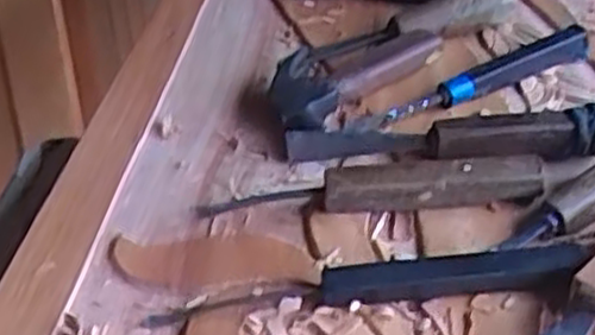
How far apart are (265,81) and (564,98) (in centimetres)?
23.3

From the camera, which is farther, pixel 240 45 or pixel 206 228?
pixel 240 45

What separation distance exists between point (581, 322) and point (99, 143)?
1.142 ft

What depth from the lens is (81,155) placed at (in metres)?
0.619

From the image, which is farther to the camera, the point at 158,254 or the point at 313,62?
the point at 313,62

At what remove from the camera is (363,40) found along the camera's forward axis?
2.342 ft

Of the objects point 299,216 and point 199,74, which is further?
point 199,74

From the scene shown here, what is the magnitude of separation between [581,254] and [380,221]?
0.130m

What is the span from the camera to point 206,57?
753 millimetres

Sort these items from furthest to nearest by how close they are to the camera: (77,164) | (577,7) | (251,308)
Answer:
1. (577,7)
2. (77,164)
3. (251,308)

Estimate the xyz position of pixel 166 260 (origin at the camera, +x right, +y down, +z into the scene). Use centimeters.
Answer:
(-7.9, 5.6, 53.1)

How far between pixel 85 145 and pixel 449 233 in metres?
0.264

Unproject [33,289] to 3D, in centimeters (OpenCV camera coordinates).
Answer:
(-15.2, 7.0, 51.5)

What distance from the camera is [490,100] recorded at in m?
0.648

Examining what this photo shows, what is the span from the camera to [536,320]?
18.67 inches

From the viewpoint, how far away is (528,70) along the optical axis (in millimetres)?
677

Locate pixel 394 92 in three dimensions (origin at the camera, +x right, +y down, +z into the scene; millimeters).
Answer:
(74, -58, 665)

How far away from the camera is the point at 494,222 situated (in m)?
0.541

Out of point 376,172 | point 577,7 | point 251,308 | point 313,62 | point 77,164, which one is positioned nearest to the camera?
point 251,308

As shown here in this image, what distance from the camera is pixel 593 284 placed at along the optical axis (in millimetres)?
458

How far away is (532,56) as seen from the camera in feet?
2.182

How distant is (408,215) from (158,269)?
0.157 metres

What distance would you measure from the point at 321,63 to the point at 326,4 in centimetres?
10.0
